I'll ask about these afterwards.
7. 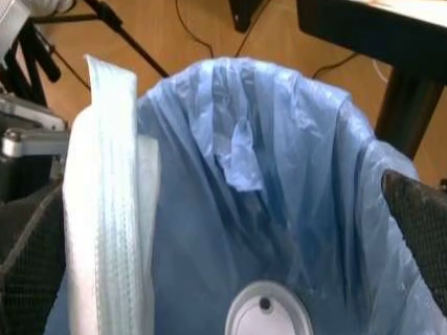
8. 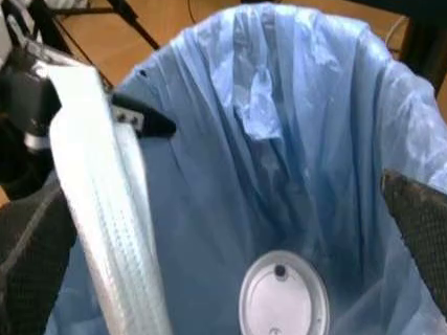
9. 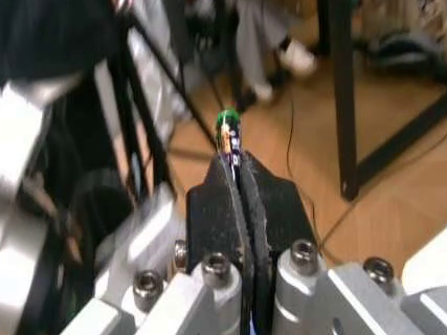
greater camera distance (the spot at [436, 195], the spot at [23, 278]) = The spot at [436, 195].
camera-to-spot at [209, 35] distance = 2054 mm.
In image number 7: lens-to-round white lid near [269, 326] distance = 317 mm.
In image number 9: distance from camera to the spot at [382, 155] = 1476 mm.
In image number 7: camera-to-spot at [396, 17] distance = 220 mm.
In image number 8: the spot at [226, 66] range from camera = 267 mm.
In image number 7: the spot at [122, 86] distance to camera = 115 mm.
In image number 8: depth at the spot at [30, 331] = 77 mm.
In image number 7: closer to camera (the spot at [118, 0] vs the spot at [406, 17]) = The spot at [406, 17].
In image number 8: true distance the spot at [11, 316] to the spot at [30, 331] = 10 mm.
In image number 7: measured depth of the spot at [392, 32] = 232 mm.
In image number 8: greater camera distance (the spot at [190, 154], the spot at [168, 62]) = The spot at [190, 154].
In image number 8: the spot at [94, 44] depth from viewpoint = 1764 mm.
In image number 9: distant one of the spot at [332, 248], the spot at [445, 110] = The spot at [445, 110].
